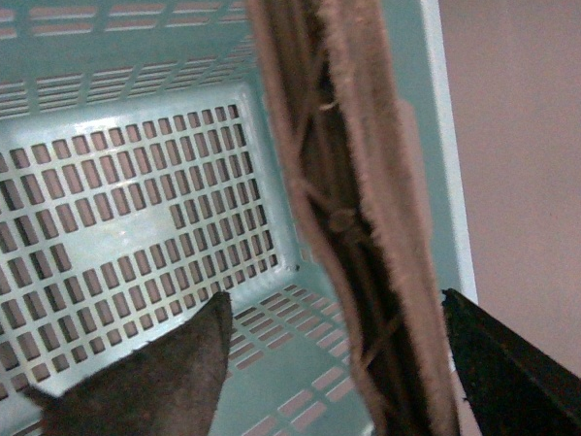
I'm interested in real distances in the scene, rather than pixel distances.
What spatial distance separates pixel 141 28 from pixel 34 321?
0.219 meters

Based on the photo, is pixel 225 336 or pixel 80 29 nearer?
pixel 225 336

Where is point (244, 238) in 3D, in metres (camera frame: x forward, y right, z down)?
(0.368, -0.043, 0.019)

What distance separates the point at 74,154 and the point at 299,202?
10.43 inches

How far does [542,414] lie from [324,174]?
0.055 m

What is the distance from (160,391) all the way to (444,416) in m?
0.054

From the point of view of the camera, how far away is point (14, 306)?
0.890 feet

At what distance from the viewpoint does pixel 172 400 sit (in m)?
0.067

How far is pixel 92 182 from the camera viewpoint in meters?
0.293

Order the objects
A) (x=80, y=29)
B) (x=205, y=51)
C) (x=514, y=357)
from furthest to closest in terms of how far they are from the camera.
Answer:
(x=205, y=51) → (x=80, y=29) → (x=514, y=357)

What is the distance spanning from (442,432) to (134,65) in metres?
0.242

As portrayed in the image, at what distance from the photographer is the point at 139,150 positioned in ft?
1.020

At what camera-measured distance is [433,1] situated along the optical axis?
0.215m

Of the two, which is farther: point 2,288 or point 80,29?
point 2,288

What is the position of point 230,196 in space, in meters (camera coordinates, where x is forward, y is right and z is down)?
(0.358, -0.055, -0.020)

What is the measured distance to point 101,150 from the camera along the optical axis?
29.5 centimetres

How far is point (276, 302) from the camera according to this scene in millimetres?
367

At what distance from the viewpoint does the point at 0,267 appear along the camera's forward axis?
266 mm

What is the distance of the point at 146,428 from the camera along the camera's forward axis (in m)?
0.060

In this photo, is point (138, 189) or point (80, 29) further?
point (138, 189)

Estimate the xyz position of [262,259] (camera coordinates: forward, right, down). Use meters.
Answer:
(0.379, -0.027, 0.041)

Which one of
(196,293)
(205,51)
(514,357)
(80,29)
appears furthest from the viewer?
(196,293)

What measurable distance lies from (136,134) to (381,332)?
28.7 cm
